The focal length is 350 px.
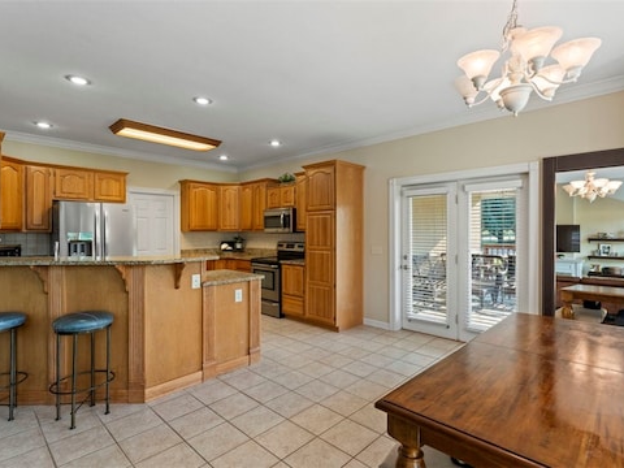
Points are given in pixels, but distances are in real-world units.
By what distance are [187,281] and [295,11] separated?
230 cm

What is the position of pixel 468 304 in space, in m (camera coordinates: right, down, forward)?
(1.89, 0.85, 4.04)

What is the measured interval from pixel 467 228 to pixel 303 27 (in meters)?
2.89

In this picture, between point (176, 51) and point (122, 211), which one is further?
point (122, 211)

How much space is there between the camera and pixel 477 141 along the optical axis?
3.80m

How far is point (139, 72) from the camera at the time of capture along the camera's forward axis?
9.77 feet

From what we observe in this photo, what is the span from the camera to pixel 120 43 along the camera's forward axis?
8.31 feet

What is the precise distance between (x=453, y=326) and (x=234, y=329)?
263cm

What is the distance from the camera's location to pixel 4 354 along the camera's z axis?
112 inches

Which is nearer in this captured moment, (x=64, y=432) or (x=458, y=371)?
(x=458, y=371)

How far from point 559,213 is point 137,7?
3807mm

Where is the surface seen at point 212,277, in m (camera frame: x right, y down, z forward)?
(-0.98, 0.44, 3.52)

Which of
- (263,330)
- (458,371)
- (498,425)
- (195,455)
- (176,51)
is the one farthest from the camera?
(263,330)

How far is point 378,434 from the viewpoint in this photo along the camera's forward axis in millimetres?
2315

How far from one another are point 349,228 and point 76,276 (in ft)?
10.3

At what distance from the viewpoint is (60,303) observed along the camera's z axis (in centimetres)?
287

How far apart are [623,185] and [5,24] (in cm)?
487

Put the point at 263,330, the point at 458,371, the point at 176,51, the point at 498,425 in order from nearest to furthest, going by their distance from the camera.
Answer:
the point at 498,425 < the point at 458,371 < the point at 176,51 < the point at 263,330

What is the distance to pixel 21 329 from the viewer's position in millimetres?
2852

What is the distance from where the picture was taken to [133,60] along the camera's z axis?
2.78 m

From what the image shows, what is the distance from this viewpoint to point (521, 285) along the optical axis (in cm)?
359

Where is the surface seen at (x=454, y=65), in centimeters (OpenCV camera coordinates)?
(116, -136, 274)

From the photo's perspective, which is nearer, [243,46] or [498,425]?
[498,425]
